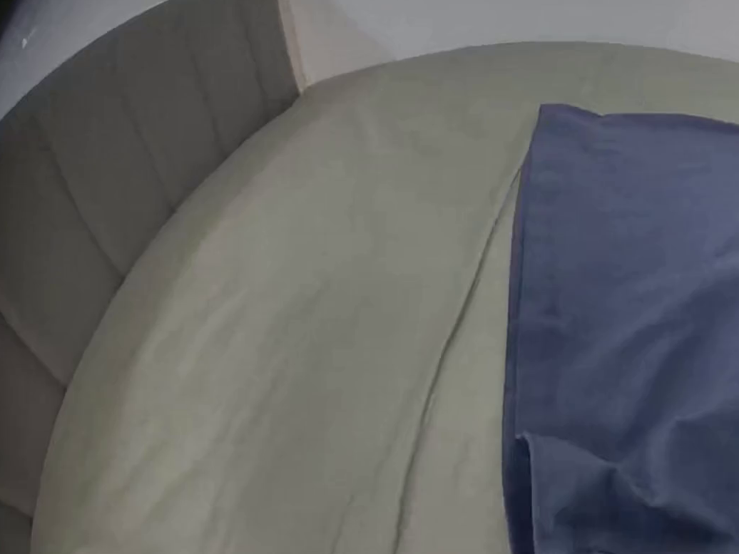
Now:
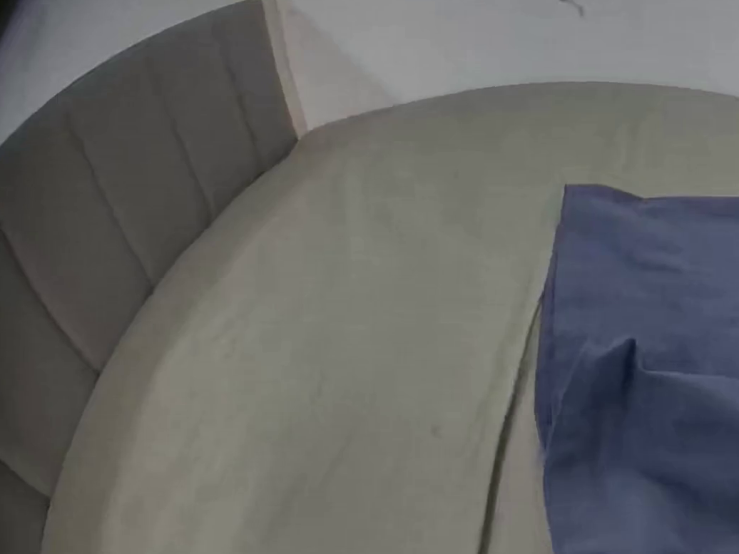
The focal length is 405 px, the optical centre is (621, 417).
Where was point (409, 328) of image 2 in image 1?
[423, 188]
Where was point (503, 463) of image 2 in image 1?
[492, 248]
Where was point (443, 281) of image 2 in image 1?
[448, 163]
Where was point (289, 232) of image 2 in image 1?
[310, 149]
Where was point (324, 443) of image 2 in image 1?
[356, 253]
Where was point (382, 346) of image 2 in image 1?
[403, 199]
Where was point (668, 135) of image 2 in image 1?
[628, 79]
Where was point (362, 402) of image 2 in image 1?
[387, 228]
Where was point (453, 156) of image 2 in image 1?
[449, 93]
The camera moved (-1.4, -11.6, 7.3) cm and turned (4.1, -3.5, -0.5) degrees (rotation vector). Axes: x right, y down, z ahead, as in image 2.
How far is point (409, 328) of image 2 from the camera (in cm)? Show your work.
Match in image 1: (423, 188)
Lens distortion: too large to triangulate
Depth ≈ 22.5 cm
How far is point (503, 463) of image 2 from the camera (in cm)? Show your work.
Match in image 1: (492, 248)
Lens distortion: too large to triangulate
Depth ≈ 18.3 cm
